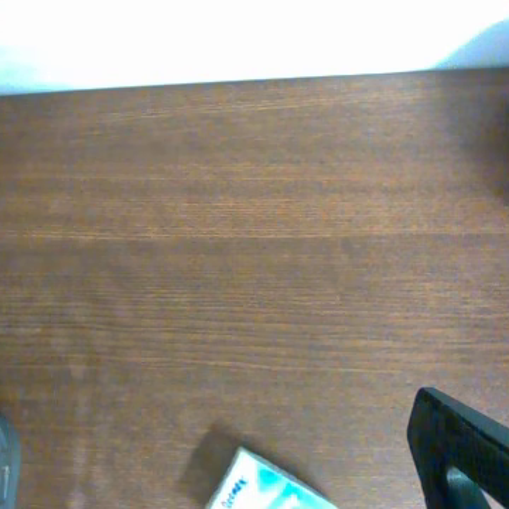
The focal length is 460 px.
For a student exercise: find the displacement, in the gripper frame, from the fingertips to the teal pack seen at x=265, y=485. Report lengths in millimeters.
right by 50; down by 193; forward by 131
